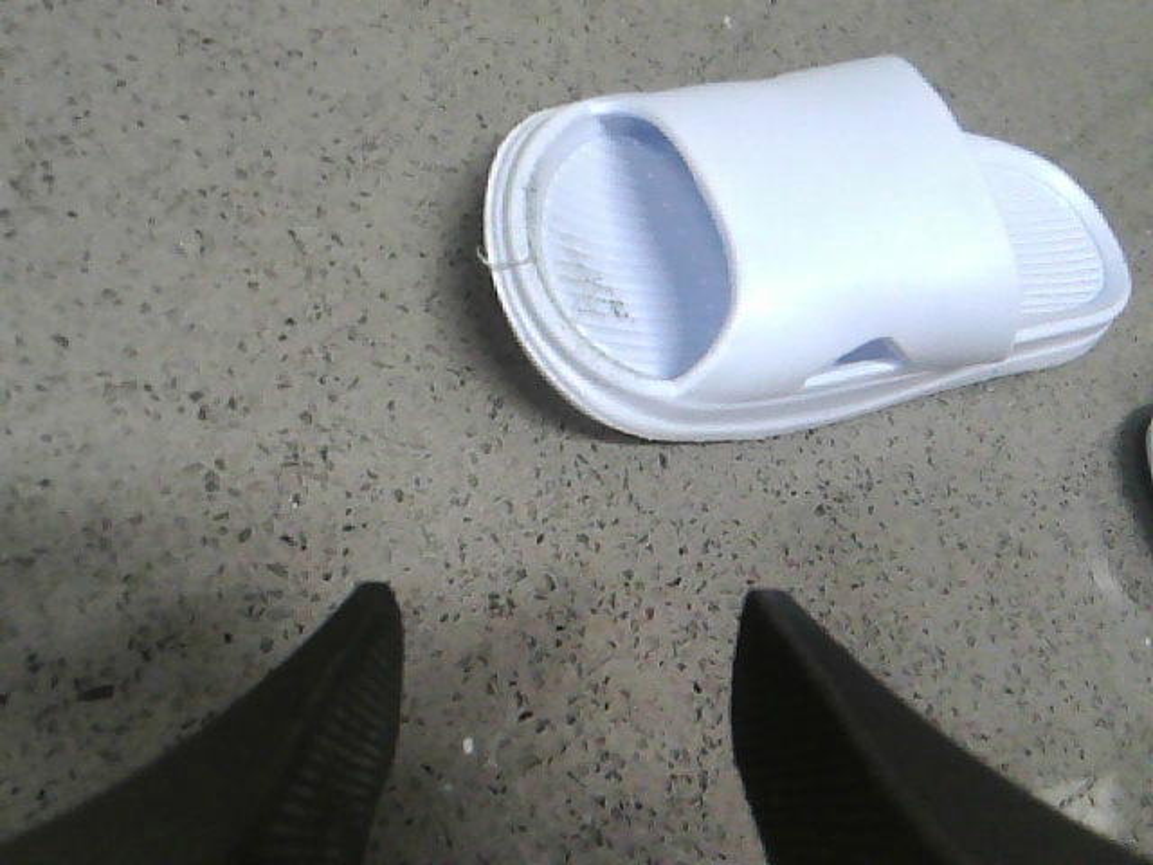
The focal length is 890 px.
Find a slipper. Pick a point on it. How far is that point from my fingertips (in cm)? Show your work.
Where the fingertips would meet: at (574, 649), depth ≈ 11.6 cm
Slipper: at (750, 260), depth ≈ 19.5 cm
Ahead = object depth - fingertip depth = 19.5 - 11.6 = 7.9 cm
Right of the fingertips ≈ 3.8 cm
Down from the fingertips ≈ -6.3 cm
Distance = √(ahead² + right² + down²) = √(7.9² + 3.8² + (-6.3)²) = 10.8 cm
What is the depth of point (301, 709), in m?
0.08
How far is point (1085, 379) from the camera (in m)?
0.32
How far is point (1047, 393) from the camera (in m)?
0.31
